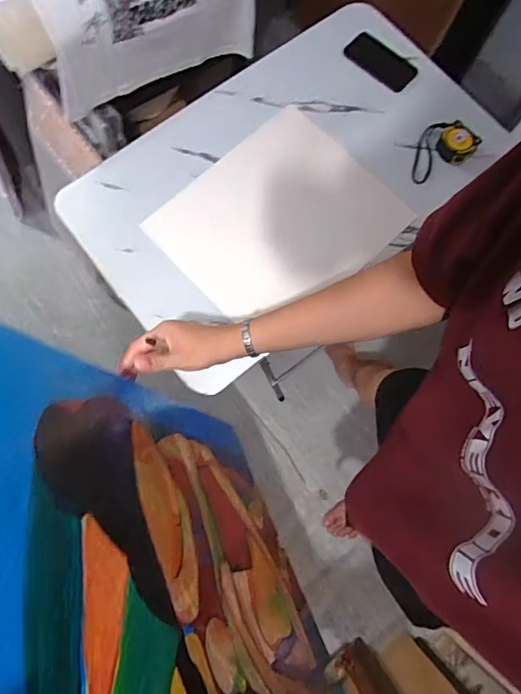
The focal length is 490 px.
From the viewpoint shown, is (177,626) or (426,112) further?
(426,112)

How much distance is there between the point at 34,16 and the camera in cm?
80.1

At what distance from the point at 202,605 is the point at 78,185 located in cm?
76.9

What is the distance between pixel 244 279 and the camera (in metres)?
0.89

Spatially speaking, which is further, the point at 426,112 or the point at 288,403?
the point at 288,403

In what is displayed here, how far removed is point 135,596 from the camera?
0.38 m

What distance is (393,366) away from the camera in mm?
932

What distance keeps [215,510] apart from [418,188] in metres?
0.69

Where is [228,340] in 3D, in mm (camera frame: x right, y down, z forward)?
(-39, -8, 594)

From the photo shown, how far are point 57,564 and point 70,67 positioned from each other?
3.029 ft

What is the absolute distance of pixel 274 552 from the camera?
2.467ft

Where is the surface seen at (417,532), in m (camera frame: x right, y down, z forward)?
(0.163, 0.192, 0.507)

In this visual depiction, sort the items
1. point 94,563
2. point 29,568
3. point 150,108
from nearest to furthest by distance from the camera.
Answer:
point 29,568 → point 94,563 → point 150,108

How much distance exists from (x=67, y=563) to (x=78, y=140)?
106.5 centimetres

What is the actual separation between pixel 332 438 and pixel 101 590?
1158 mm

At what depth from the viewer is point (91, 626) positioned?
1.062 ft

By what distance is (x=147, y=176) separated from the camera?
3.035 ft

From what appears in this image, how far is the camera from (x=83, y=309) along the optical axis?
5.587 feet

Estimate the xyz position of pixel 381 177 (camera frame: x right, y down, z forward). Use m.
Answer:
(0.234, -0.328, 0.946)

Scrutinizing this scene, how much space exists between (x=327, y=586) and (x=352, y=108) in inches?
47.34

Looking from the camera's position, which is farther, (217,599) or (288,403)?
(288,403)

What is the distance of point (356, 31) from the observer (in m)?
1.02

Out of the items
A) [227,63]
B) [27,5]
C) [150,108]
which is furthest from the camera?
[150,108]
